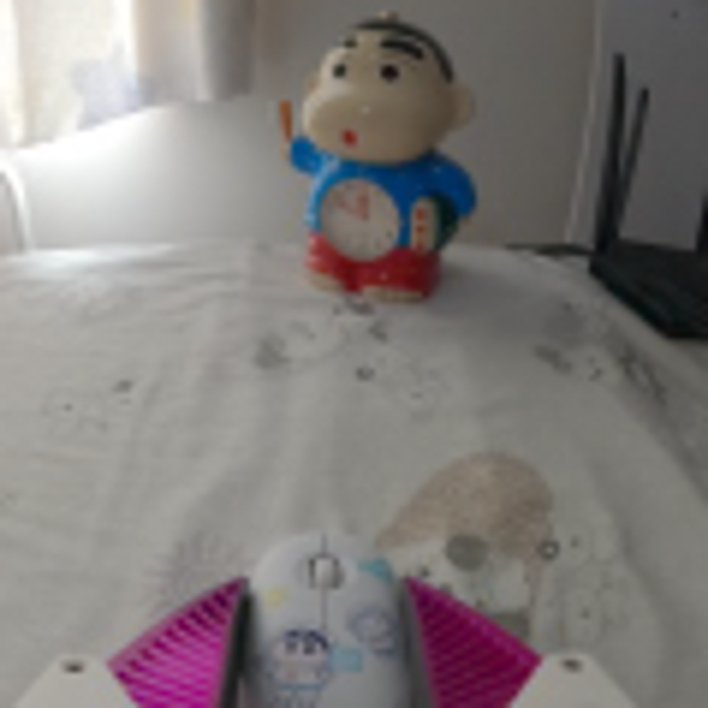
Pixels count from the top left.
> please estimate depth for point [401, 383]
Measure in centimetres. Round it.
Depth: 33 cm.
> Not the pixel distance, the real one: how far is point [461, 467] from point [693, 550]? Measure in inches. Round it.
Around 6 in, point to point.
